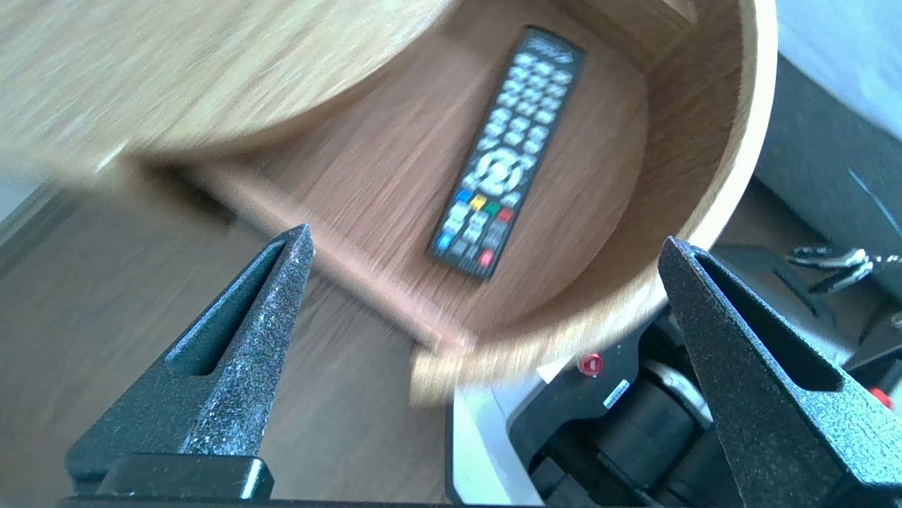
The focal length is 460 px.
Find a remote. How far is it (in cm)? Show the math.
Pixel: (540, 76)
Edge pixels: (457, 268), (557, 36)
Size in pixels = √((557 - 457)² + (268 - 36)²) = 253 px
Real size ≈ 18.7 cm
Distance = focal length · real size / size in pixels = 460 · 18.7 / 253 = 34.0 cm
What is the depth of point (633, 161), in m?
0.350
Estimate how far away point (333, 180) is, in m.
0.323
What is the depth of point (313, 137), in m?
0.327
